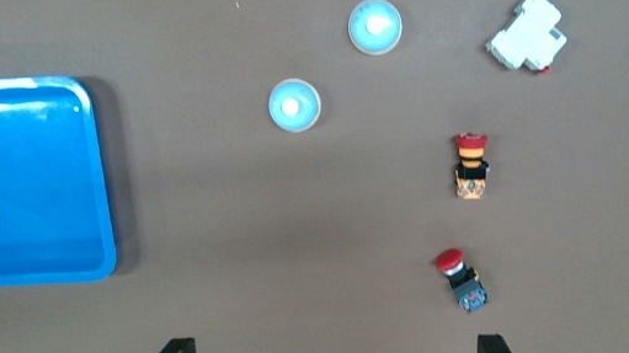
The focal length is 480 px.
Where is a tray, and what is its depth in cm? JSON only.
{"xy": [41, 224], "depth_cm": 63.4}
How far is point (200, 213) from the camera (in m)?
0.627
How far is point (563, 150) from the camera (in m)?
0.598
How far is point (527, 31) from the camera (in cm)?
54.1
